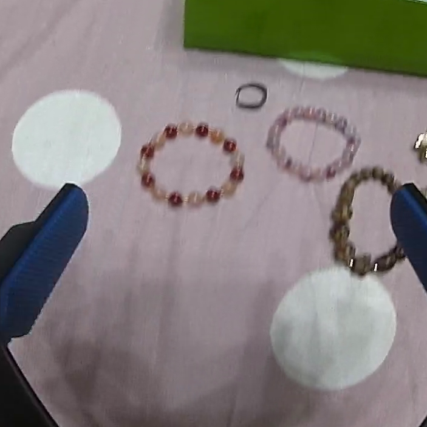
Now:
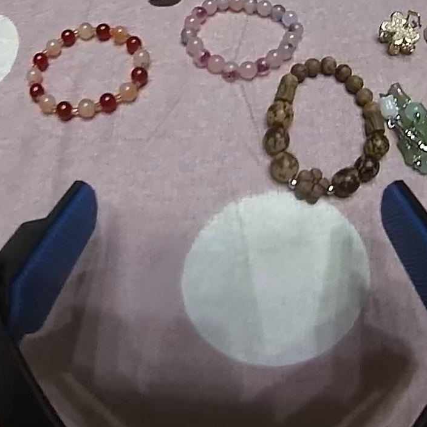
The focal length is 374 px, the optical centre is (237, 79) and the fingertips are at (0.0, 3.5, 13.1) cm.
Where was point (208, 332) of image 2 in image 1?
[287, 366]
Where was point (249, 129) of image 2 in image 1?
[320, 222]
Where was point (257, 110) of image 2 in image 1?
[325, 208]
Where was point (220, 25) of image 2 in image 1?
[296, 132]
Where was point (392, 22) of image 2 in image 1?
[426, 136]
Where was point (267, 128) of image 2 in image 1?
[333, 223]
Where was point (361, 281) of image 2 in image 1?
[390, 333]
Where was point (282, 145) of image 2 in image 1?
[345, 236]
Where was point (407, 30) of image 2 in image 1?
out of view
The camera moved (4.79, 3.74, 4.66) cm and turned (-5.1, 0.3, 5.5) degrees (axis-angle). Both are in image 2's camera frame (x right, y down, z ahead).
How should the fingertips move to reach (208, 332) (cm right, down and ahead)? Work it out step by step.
In image 1: (287, 366)
Lens distortion: too large to triangulate
Depth ≈ 11.1 cm
Right of the camera ≈ -1.0 cm
Down from the camera ≈ 9.0 cm
From the fingertips = (right, down, depth) - fingertips = (-1.0, 9.0, 11.1) - (0.0, 3.5, 13.1) = (-1.0, 5.5, -2.0) cm
Between the fingers? no
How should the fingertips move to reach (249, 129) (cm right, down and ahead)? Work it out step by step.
In image 1: (320, 222)
Lens distortion: too large to triangulate
Depth ≈ 16.0 cm
Right of the camera = (x - centre x) × depth / focal length = (249 - 237) × 16.0 / 374 = 0.5 cm
Down from the camera = (y - centre y) × depth / focal length = (129 - 79) × 16.0 / 374 = 2.1 cm
From the fingertips = (right, down, depth) - fingertips = (0.5, 2.1, 16.0) - (0.0, 3.5, 13.1) = (0.5, -1.4, 2.9) cm
Between the fingers? no
